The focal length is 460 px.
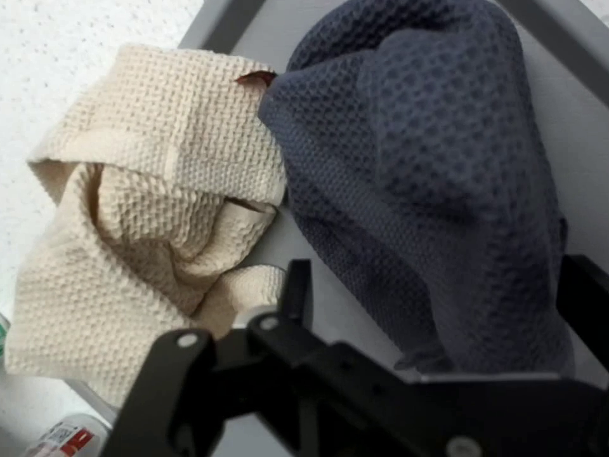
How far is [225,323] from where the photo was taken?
0.933 ft

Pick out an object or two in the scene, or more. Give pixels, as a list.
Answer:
- navy towel [427,171]

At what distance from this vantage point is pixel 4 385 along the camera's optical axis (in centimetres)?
43.8

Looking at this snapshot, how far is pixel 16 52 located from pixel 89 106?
4.82 inches

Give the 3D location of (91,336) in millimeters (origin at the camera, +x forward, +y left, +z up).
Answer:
(252, 110, -56)

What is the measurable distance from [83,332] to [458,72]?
0.731ft

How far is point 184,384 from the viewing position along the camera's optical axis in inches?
3.79

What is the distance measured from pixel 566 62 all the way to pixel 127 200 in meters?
0.219

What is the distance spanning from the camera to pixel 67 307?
0.251 metres

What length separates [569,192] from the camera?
0.225 m

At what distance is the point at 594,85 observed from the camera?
0.670 feet

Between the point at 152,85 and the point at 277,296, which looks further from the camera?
the point at 277,296

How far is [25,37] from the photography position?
0.316 m

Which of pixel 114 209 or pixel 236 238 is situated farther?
pixel 236 238

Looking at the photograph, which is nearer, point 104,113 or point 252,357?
point 252,357

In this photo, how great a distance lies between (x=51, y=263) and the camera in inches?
9.43

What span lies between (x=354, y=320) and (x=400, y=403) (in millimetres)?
216

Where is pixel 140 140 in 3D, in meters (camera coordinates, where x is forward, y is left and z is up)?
(0.232, 0.079, 0.043)
